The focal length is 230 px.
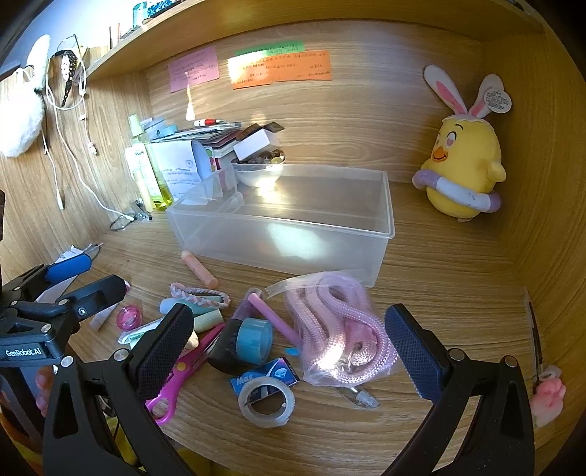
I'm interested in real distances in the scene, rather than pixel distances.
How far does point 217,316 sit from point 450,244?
315 mm

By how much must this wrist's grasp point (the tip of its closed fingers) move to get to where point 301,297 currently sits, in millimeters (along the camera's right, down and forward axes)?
(10, 9, 59)

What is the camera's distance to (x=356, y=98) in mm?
351

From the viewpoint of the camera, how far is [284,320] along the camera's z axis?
0.680 feet

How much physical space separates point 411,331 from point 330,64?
1.453 ft

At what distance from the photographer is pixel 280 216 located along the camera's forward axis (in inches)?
13.75

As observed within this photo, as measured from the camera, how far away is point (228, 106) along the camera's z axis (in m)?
0.42

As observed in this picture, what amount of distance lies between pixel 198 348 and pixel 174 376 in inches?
1.47

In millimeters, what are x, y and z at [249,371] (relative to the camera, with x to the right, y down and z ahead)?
(-31, 103, 159)

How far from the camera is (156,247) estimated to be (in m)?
0.32

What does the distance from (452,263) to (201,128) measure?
0.48 meters

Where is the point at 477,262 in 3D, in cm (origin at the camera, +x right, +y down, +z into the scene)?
(25.7, 2.6, 22.8)

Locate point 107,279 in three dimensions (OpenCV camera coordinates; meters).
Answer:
(-0.115, 0.023, 0.109)

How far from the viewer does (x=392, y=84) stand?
311mm

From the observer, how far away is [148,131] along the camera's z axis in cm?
39.4

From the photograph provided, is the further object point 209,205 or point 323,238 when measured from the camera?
point 209,205

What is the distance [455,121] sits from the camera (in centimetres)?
24.3

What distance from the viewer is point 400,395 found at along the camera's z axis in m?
0.13

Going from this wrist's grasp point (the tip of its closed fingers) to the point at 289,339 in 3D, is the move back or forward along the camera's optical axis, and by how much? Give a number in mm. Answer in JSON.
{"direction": "forward", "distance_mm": 50}

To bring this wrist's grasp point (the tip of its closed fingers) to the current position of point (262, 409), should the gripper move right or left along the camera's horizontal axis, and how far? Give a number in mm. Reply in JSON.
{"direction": "left", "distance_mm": 21}

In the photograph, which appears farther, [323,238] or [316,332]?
[323,238]

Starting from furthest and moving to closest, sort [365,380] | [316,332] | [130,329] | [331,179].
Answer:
[331,179] → [130,329] → [316,332] → [365,380]

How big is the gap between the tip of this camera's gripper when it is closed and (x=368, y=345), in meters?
0.06

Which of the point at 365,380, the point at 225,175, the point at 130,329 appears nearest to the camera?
the point at 365,380

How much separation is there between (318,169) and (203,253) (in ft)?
0.66

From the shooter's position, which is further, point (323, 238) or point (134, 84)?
point (134, 84)

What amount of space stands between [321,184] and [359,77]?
0.23 m
